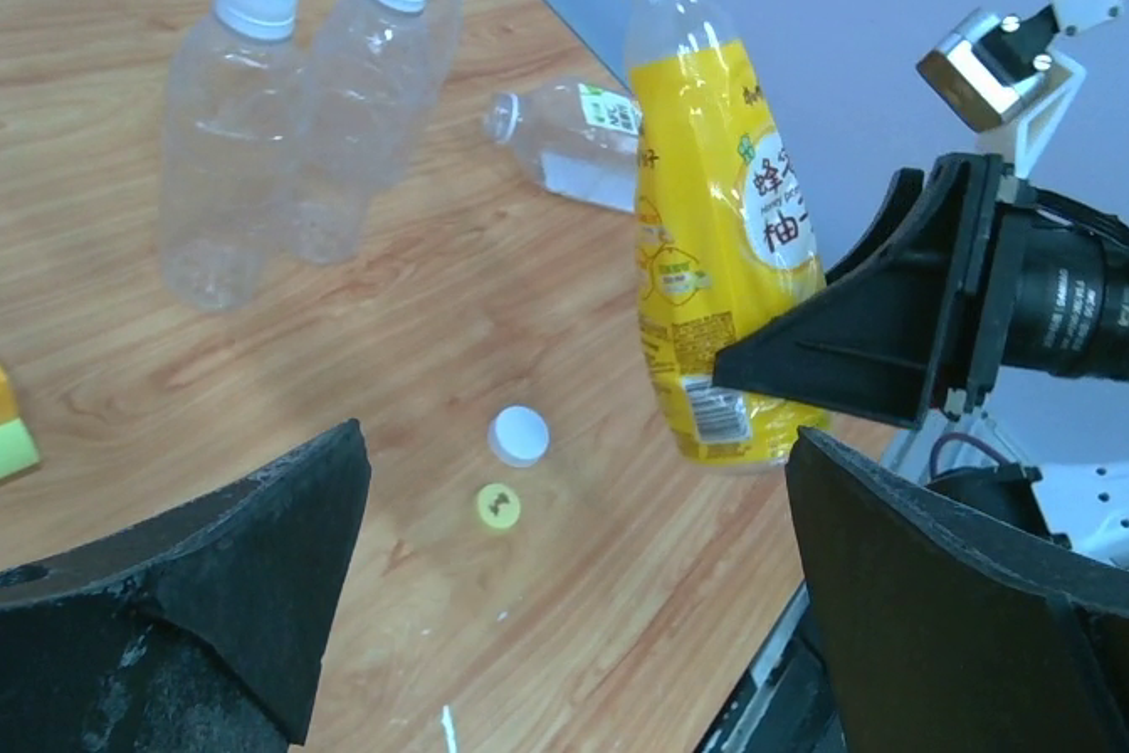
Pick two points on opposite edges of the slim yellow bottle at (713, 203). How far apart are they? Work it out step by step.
Physical size: about 6.7 cm
Opposite edges: (637, 207), (803, 199)
Size in pixels = sqrt((803 - 637)^2 + (207 - 199)^2) = 166 px
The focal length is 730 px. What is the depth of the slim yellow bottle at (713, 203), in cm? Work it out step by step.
Distance = focal length * physical size / size in pixels = 730 * 6.7 / 166 = 29.5 cm
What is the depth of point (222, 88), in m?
0.310
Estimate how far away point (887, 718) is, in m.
0.102
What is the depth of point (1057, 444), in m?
0.757
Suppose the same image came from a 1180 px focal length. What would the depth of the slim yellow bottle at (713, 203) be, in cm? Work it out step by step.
Distance = focal length * physical size / size in pixels = 1180 * 6.7 / 166 = 47.6 cm
